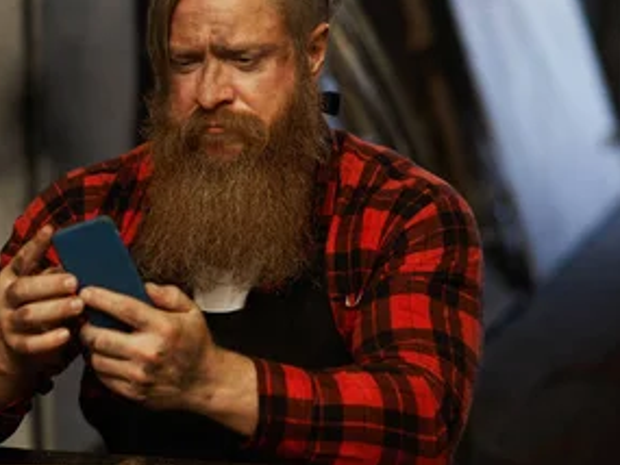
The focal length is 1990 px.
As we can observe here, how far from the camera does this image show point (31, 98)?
16.1 feet

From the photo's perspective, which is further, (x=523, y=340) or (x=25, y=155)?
(x=523, y=340)

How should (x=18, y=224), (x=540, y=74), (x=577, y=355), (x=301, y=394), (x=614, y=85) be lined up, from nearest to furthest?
(x=301, y=394)
(x=18, y=224)
(x=577, y=355)
(x=540, y=74)
(x=614, y=85)

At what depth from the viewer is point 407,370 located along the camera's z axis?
272cm

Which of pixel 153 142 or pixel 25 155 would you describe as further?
pixel 25 155

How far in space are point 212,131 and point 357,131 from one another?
133 inches

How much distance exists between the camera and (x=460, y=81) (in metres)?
7.98

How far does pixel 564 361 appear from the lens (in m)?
7.05

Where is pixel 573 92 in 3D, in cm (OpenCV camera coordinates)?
(124, -66, 936)

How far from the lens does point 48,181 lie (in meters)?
5.00

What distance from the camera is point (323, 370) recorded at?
2.79 m

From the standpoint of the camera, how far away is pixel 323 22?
120 inches

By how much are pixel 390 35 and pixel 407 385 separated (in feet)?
17.6

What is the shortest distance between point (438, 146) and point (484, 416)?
1845 millimetres

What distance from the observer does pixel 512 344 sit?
7302 mm

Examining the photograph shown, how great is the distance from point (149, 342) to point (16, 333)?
24 centimetres

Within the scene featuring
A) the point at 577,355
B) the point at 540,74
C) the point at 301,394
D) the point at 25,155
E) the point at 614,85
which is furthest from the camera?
the point at 614,85

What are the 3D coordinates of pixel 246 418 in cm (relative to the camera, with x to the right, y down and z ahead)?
(-8, 24, 258)

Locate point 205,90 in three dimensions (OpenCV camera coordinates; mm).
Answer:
(-152, -208, 2888)

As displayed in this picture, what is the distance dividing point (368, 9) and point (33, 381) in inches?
207

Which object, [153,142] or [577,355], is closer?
[153,142]

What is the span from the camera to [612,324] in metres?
7.56

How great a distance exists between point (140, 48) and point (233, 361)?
3129mm
